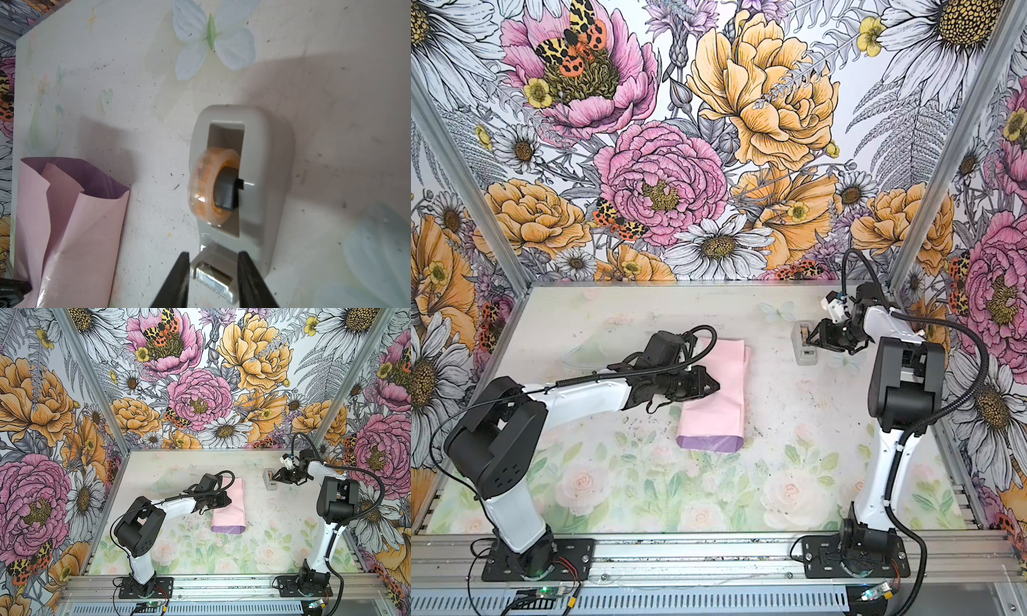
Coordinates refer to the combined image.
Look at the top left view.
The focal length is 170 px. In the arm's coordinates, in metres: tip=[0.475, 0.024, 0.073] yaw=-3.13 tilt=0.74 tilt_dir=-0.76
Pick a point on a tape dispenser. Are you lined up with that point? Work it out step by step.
Tape dispenser: at (265, 159)
Where the gripper would land if it went straight down: (231, 245)
Offset right in the image ~ 0.028 m
Offset up in the image ~ 0.052 m
Image right, in the arm's axes = (cos(yaw), sin(yaw)) = (cos(-3.13), sin(-3.13)) = (-1.000, -0.012)
Image up, in the arm's axes = (-sin(yaw), cos(yaw)) = (0.012, -1.000)
Move = offset right * image right + offset up * image up = 0.028 * (-1.000, -0.012) + 0.052 * (0.012, -1.000) = (-0.027, -0.052) m
New position = tip + move = (0.475, 0.024) + (-0.027, -0.052) = (0.448, -0.028) m
Length of the move = sqrt((-0.027)**2 + (-0.052)**2) = 0.059 m
Lined up (within 0.02 m)? 0.059 >= 0.02, so no
